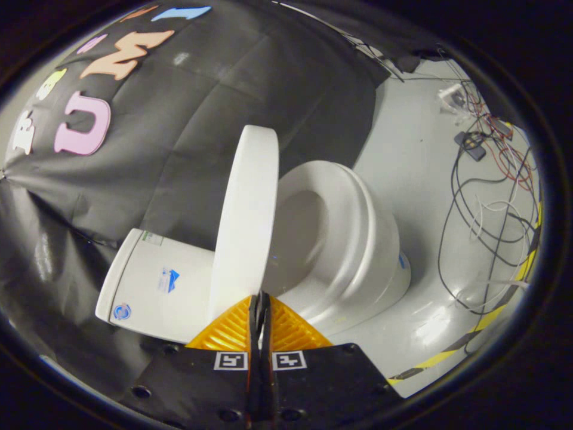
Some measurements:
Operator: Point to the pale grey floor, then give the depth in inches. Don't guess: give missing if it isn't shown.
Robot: (413, 179), 19.6 inches
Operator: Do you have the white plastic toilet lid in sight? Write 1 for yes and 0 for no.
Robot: 1
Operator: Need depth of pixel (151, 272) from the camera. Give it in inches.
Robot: 14.9 inches.
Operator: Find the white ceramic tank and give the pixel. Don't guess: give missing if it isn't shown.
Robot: (157, 286)
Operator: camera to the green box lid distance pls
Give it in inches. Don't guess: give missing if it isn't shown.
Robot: missing
